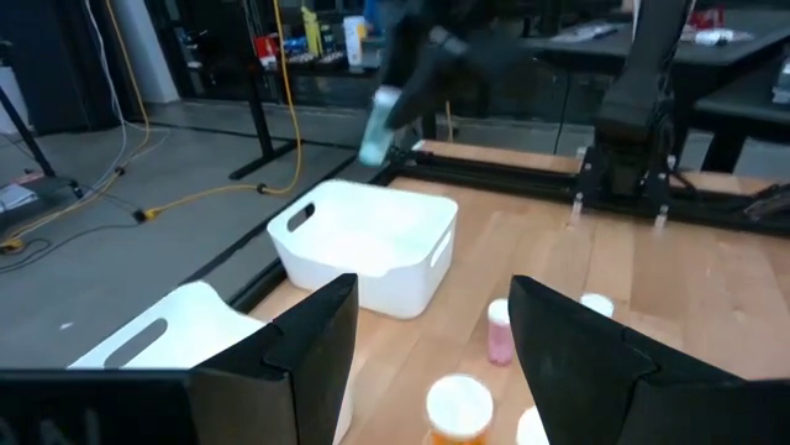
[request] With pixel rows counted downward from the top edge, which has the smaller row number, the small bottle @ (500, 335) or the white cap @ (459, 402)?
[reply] The small bottle.
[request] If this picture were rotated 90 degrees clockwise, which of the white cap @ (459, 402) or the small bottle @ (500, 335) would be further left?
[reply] The white cap.
